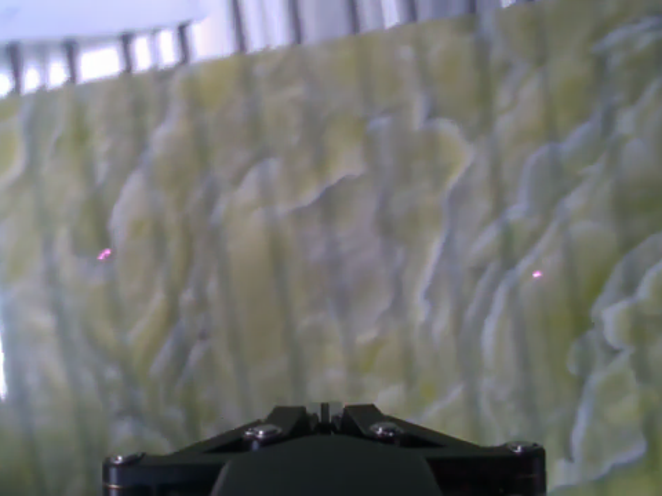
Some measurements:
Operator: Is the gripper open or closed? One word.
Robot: Closed
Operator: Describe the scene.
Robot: A pale yellow-green surface with wavy, whitish marbled patterns fills most of the view, crossed by faint darker stripes. Bright white areas with dark bars show along the top edge, and two small pink spots are visible on the surface. A black gripper sits at the bottom of the image.
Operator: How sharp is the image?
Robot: Blurry and soft.
Operator: Estimate the camera's range to the point at [334, 207]. Round it.
Robot: Around 44 cm
